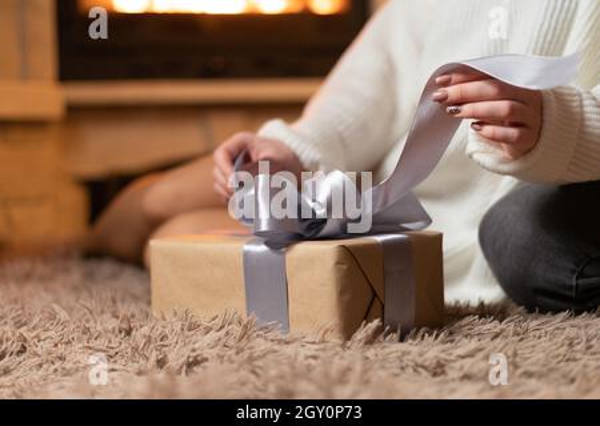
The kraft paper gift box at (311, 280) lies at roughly 1105 mm from the camera.
